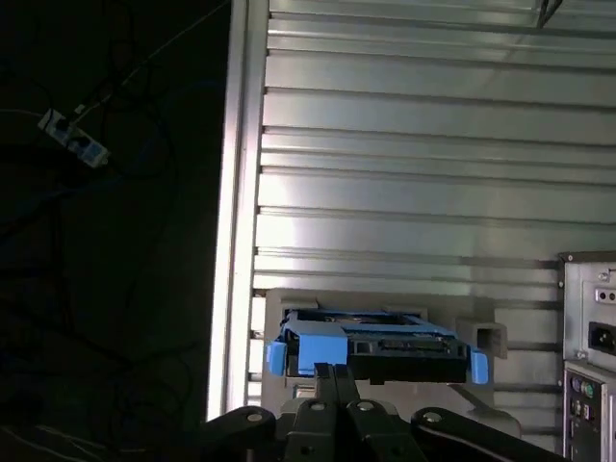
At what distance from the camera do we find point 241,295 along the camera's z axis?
363 mm

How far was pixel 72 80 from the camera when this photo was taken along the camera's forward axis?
3.942 ft

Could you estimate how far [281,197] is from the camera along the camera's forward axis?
14.56 inches

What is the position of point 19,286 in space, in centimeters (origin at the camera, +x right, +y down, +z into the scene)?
(-89.1, 15.6, 116.4)

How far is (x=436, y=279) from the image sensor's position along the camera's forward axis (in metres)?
0.369

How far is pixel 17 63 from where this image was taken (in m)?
1.194

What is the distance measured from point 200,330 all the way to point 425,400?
97.6 cm

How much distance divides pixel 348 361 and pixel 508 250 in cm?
24.6

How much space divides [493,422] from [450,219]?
0.200 m

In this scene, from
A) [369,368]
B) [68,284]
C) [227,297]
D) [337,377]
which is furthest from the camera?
[68,284]

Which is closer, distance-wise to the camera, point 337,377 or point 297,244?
point 337,377

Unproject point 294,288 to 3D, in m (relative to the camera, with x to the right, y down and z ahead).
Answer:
(-0.013, 0.050, 0.365)

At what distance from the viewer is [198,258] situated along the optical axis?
1191mm

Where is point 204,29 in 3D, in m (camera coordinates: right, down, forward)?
(-0.338, -0.676, 1.234)

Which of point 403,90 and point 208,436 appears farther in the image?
point 403,90

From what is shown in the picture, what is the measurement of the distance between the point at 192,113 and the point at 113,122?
255 mm

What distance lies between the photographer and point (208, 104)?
122.0 centimetres

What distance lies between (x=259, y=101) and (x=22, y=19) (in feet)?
4.324

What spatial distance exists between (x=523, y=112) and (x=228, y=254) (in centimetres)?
32.7

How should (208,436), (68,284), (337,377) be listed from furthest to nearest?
1. (68,284)
2. (337,377)
3. (208,436)

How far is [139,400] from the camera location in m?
1.170

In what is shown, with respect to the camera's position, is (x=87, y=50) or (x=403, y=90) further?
(x=87, y=50)

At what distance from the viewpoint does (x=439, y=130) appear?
1.239ft
